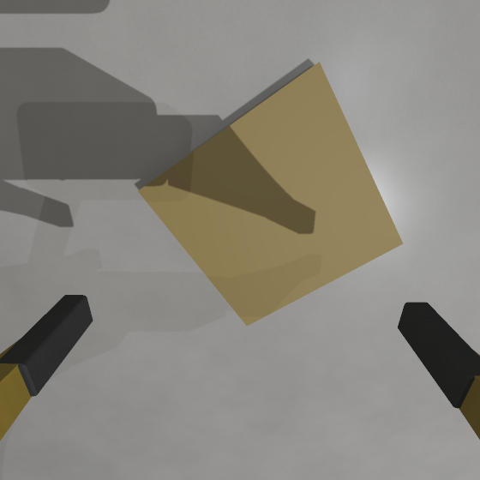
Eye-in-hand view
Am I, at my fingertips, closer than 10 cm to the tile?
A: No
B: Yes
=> B: Yes
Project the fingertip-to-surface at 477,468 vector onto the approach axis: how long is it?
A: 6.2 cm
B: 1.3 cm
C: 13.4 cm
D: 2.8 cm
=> A: 6.2 cm
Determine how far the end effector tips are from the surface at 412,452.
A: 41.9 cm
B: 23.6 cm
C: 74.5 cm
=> B: 23.6 cm
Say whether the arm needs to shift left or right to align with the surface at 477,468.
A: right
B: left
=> A: right
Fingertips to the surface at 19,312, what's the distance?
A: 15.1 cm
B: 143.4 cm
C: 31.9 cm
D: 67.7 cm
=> A: 15.1 cm
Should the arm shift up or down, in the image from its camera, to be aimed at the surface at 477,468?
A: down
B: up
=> A: down
